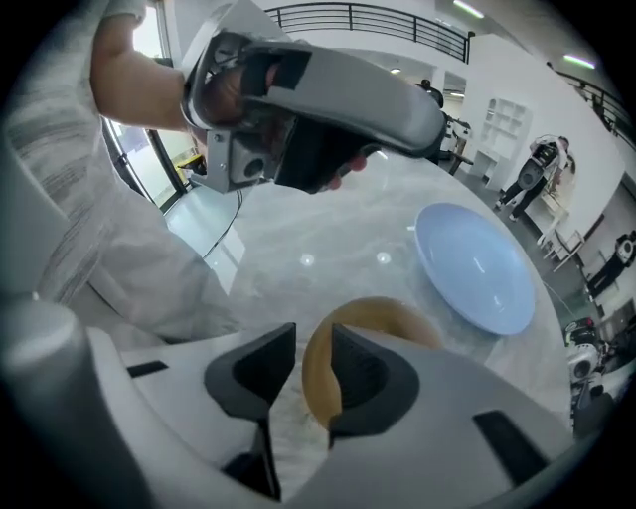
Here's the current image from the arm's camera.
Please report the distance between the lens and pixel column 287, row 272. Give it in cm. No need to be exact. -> 21 centimetres
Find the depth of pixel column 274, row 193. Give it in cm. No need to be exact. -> 37 centimetres
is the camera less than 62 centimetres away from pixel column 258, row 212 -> yep
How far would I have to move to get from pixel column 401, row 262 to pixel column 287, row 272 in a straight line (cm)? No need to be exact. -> 17 centimetres
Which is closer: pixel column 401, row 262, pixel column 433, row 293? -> pixel column 433, row 293
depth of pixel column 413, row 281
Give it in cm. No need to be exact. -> 19 centimetres
